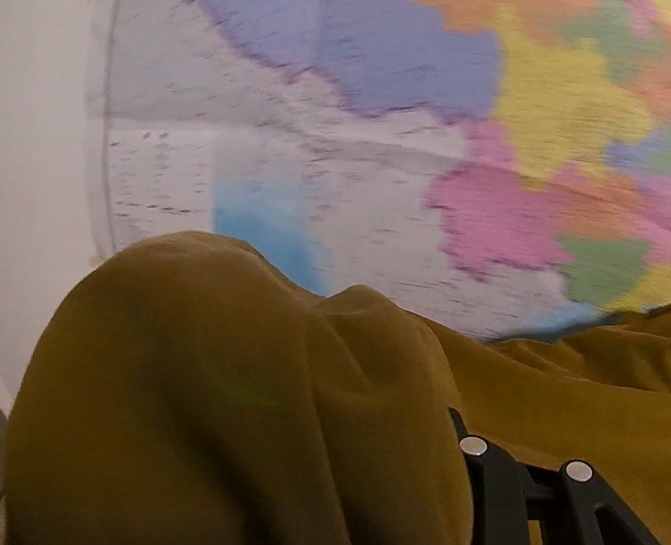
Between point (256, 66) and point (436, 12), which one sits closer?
point (436, 12)

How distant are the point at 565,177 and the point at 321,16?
221mm

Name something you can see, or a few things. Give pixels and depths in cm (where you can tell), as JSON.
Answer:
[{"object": "large mustard-brown garment", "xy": [236, 413]}, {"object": "big coloured wall map", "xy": [469, 93], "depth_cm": 22.2}]

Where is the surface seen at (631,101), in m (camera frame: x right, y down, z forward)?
(0.229, -0.140, 0.186)

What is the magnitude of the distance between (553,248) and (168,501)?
300mm

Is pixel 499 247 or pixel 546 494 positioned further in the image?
pixel 499 247

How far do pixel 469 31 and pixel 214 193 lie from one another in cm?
24.5

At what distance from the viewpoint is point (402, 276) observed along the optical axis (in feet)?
0.977

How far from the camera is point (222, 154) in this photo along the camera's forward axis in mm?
281

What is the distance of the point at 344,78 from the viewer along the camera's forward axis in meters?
0.237

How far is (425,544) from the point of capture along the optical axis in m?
0.050

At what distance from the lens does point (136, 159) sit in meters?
0.299

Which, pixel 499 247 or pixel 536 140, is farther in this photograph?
pixel 499 247

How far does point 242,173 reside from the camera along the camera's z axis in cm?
28.5

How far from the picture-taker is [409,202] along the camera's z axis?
10.56 inches

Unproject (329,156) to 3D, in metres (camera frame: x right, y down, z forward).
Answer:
(-0.005, -0.089, 0.266)

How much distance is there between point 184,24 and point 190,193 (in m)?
0.156

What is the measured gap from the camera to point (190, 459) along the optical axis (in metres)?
0.061
